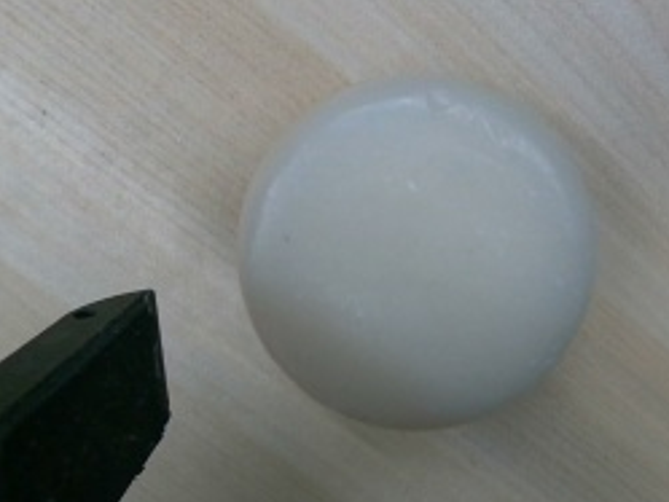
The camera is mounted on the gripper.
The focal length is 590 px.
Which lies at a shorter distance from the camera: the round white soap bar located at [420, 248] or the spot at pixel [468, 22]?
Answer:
The round white soap bar located at [420, 248]
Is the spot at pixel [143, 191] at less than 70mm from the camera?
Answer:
Nope
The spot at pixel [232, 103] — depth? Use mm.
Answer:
132mm
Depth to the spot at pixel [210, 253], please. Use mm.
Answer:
138mm
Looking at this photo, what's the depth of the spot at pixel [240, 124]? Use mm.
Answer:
133mm
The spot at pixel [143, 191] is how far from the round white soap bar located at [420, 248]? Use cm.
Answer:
7.0cm
